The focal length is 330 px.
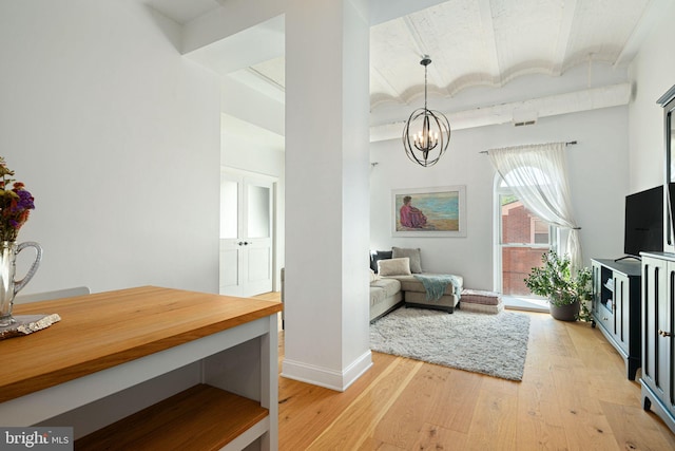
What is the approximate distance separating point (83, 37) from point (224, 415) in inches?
119

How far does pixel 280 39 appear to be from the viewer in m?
3.01

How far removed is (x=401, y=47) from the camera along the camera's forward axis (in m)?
3.91

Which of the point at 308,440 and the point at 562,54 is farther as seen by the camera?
the point at 562,54

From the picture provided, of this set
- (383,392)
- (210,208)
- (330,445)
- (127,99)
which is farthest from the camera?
(210,208)

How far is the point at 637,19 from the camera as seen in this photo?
339 cm

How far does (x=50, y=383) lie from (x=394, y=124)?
17.4ft

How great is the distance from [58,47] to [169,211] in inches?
57.5

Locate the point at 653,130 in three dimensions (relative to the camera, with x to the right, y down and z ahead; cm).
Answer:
(322, -97, 340)

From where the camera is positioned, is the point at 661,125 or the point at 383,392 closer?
the point at 383,392

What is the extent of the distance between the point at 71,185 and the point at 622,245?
5950 millimetres

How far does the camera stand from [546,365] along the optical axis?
2795 millimetres

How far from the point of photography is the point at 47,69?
2.40 metres

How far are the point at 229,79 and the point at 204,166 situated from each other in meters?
1.34

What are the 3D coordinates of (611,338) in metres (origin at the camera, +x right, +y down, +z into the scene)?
(2.52, 1.04, 3.07)

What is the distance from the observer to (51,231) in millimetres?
2400

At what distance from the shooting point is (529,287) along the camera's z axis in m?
4.47

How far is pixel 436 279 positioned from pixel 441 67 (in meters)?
2.84

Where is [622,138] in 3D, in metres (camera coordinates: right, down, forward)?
(3.64, -1.10, 4.25)

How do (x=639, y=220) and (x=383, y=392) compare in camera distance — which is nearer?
(x=383, y=392)

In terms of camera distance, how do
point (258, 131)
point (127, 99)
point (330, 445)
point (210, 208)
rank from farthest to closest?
point (258, 131) > point (210, 208) > point (127, 99) > point (330, 445)

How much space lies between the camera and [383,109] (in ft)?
19.5

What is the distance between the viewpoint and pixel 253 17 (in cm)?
281
